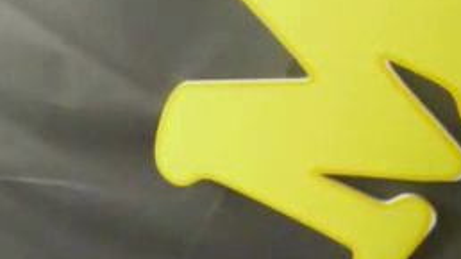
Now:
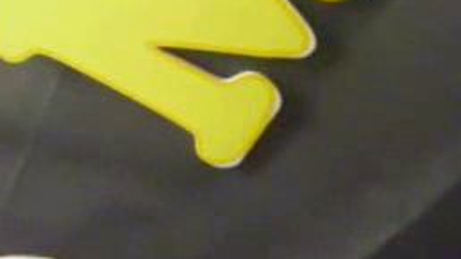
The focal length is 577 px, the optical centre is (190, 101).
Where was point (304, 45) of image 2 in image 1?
[460, 169]
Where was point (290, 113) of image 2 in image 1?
[443, 228]
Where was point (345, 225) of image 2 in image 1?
out of view
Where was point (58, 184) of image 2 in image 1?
out of view
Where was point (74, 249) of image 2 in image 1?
out of view
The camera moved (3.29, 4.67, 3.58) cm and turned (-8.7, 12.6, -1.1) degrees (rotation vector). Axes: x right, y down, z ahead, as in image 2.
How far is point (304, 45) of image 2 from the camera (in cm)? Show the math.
Match in image 1: (460, 169)
Lens distortion: too large to triangulate
Depth by eye ≈ 45.6 cm
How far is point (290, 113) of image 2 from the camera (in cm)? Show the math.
Match in image 1: (443, 228)
Lens distortion: too large to triangulate
Depth by eye ≈ 49.6 cm
